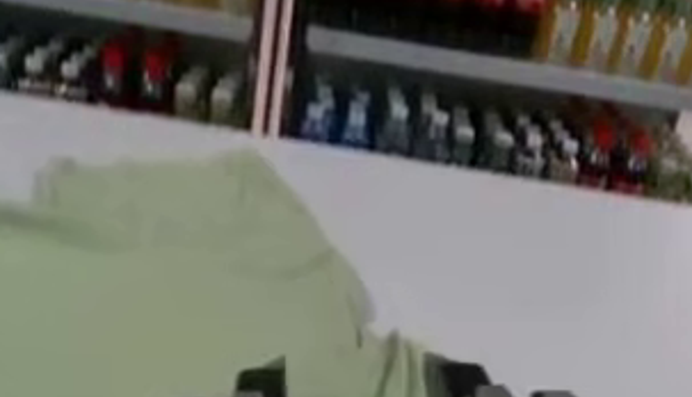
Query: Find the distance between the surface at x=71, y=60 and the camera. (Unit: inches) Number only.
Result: 58.9
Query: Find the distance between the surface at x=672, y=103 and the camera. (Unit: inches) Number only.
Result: 56.0
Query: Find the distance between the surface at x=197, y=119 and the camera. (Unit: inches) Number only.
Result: 58.3
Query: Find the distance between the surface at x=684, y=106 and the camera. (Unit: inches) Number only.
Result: 56.0
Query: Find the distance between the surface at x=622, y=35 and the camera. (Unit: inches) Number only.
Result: 55.1
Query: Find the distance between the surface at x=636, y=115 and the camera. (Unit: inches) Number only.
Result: 65.9
